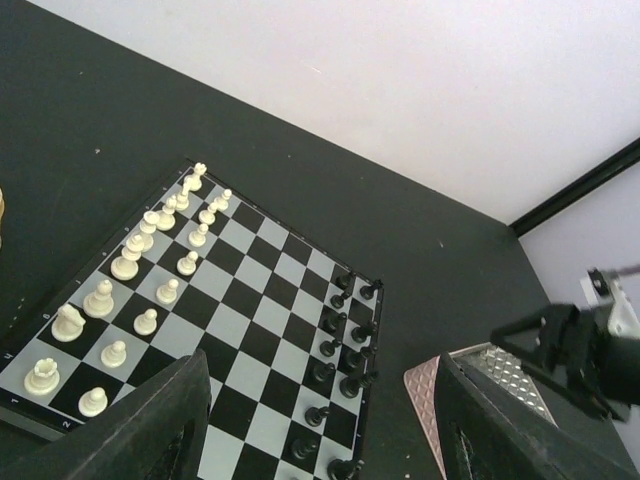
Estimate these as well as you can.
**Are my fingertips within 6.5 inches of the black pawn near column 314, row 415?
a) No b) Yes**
a

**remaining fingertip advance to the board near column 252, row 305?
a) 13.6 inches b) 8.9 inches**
b

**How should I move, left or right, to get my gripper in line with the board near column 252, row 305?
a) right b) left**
b

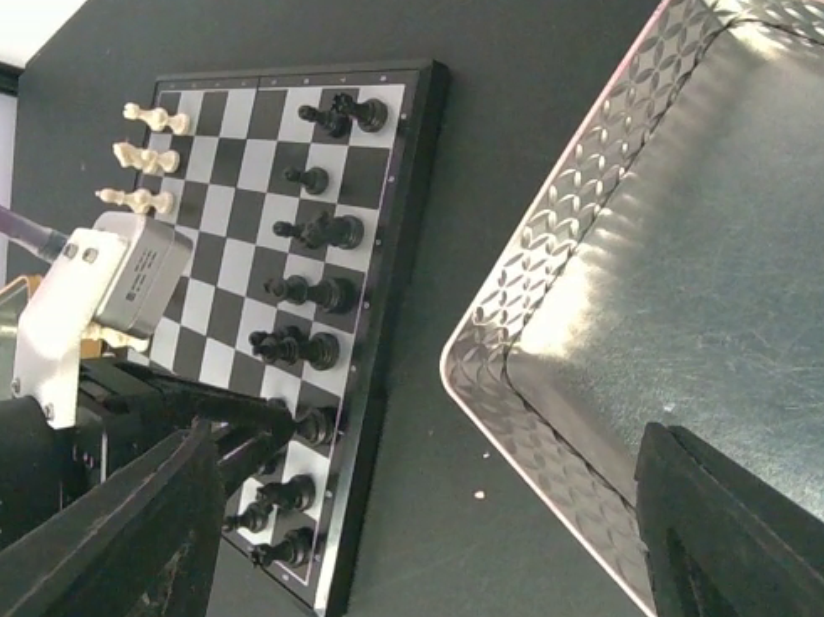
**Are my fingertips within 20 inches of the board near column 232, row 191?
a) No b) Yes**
b

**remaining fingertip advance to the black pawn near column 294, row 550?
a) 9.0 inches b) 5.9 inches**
b

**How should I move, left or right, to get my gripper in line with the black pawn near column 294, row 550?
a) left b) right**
a

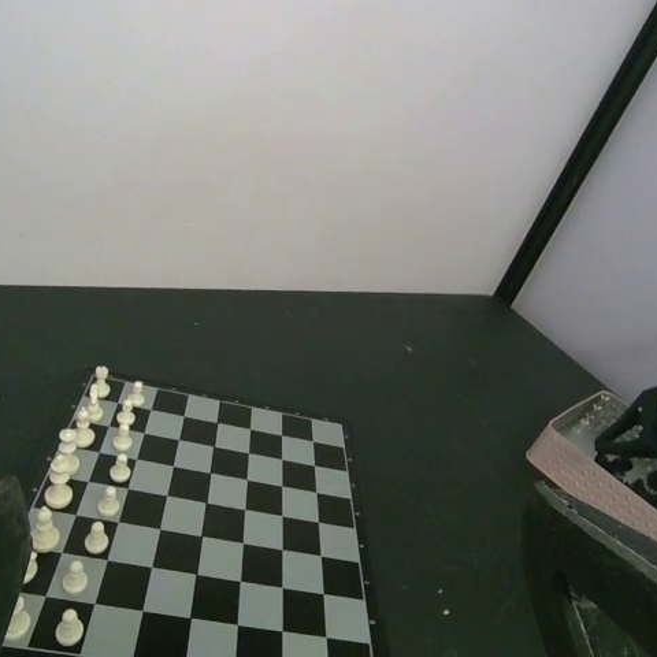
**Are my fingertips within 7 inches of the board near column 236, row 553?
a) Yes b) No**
b

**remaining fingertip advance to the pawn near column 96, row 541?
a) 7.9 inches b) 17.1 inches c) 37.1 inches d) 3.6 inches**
a

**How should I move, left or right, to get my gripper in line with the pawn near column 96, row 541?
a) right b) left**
b

